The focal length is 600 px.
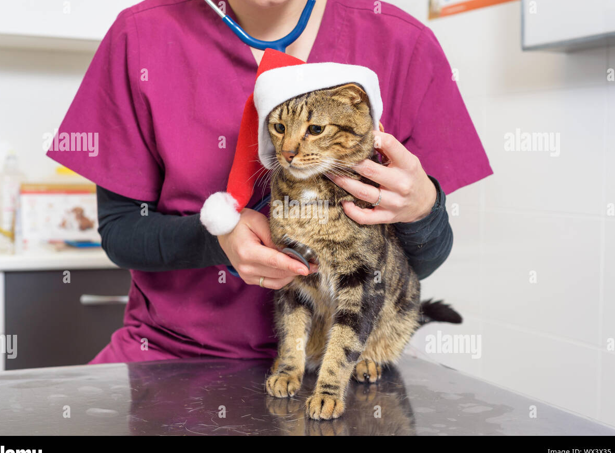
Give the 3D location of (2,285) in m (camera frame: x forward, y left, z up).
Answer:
(1.89, 0.96, -0.19)

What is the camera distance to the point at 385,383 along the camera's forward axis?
1038 mm

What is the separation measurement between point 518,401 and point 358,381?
26 cm

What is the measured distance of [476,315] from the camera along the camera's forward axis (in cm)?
198

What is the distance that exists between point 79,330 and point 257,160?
131cm

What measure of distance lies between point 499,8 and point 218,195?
132cm

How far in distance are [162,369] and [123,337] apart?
0.19 metres

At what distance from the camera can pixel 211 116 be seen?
43.2 inches

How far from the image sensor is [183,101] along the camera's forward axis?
1.11 m

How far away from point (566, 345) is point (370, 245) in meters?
1.01

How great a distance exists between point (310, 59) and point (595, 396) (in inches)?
46.1

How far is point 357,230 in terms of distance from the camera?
0.92 metres

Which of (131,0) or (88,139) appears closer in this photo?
(88,139)

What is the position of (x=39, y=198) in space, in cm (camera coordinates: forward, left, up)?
(217, 97, 10)

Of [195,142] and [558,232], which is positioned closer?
[195,142]

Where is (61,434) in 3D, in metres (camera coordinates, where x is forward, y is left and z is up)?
(0.76, 0.31, -0.26)

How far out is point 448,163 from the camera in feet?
3.73

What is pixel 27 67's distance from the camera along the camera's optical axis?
7.67 ft

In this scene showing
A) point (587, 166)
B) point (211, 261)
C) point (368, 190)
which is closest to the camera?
point (368, 190)

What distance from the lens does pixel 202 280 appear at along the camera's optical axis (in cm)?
115

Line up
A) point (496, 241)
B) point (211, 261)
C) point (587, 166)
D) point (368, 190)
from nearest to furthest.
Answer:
1. point (368, 190)
2. point (211, 261)
3. point (587, 166)
4. point (496, 241)

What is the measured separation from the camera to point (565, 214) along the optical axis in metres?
1.67

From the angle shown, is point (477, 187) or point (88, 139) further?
point (477, 187)
